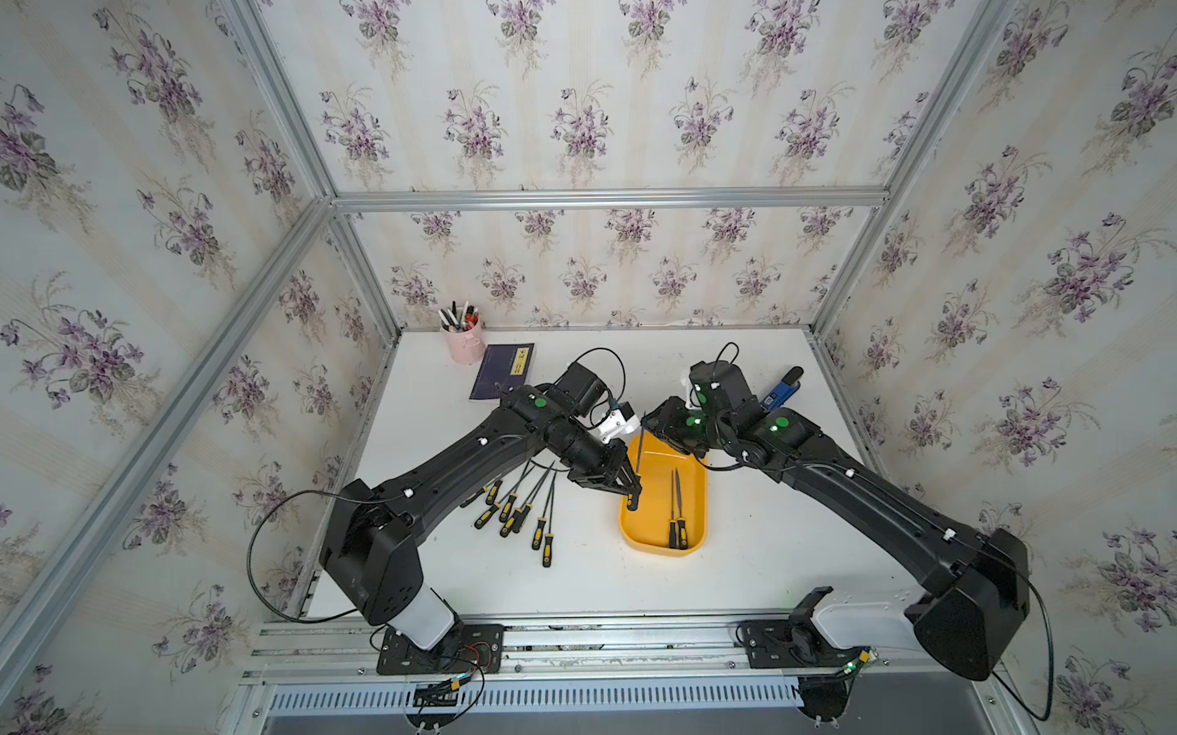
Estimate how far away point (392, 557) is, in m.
0.408
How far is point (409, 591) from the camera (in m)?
0.464
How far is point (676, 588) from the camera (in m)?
0.815
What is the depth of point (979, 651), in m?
0.406
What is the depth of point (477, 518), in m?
0.885
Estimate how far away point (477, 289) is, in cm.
116.5
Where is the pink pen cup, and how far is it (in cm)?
(463, 328), 105.6 cm
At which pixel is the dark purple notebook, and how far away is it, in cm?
(517, 357), 114.4 cm
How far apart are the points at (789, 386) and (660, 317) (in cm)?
38.1
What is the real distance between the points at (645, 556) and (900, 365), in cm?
69.9
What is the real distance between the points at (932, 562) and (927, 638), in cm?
9.4
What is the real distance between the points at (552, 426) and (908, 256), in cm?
87.6
